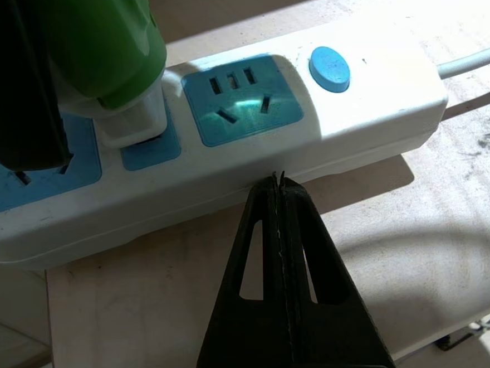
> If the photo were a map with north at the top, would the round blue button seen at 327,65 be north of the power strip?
Yes.
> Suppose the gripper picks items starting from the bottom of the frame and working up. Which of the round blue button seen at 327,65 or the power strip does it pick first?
The power strip.
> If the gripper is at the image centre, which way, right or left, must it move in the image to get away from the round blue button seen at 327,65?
Left.
